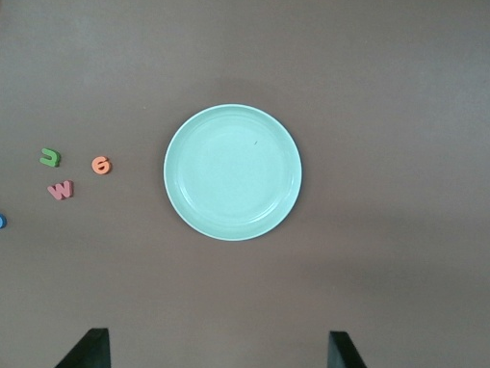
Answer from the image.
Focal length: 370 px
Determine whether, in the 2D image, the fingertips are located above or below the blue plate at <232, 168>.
below
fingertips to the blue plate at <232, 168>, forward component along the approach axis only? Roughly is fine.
40 centimetres
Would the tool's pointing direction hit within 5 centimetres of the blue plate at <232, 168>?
nope
